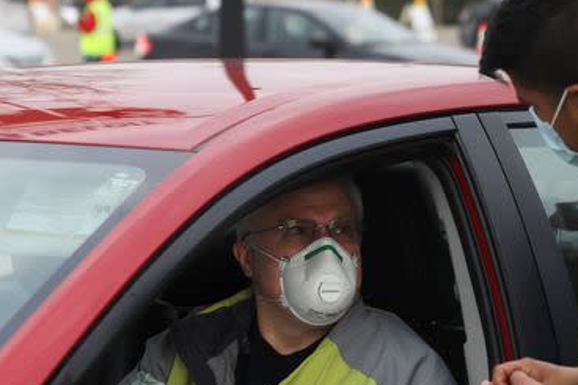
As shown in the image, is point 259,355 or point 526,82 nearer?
point 526,82

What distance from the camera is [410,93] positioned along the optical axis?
9.49 feet

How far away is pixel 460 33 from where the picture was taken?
3850 cm

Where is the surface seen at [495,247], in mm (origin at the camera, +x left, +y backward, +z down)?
(-369, -2879, 98)

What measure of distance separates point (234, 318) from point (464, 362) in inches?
18.2

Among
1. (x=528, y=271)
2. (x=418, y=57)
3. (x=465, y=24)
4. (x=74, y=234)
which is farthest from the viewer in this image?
(x=465, y=24)

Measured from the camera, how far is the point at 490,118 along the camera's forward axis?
9.90 ft

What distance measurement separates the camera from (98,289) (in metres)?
2.15

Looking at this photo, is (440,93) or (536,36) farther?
(440,93)

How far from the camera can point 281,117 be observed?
8.48 ft

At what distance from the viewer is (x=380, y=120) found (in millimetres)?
2773

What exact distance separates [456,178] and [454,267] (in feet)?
0.66

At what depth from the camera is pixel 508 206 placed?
2.91 meters

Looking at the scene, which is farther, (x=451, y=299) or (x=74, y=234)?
(x=451, y=299)

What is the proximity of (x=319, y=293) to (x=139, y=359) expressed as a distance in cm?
40

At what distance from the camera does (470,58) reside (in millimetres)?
18652

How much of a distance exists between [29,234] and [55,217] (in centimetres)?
5

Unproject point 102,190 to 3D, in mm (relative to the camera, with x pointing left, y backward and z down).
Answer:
(272, -2387, -2)

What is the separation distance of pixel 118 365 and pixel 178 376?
27 centimetres

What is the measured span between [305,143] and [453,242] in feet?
1.82

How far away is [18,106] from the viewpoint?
278cm

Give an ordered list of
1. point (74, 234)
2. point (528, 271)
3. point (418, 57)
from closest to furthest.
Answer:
point (74, 234), point (528, 271), point (418, 57)

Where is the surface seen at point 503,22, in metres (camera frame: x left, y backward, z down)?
(-0.34, -2.53, -0.27)
